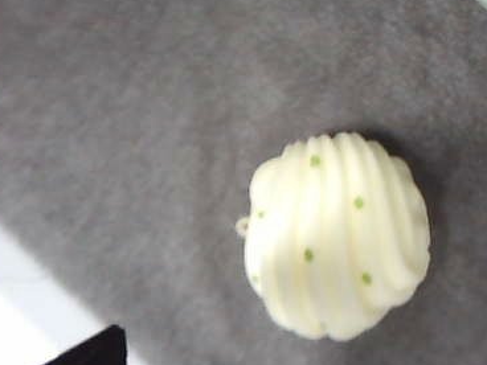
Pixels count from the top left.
Straight-line range from the fingertips to the ridged bun: 3.9 cm.
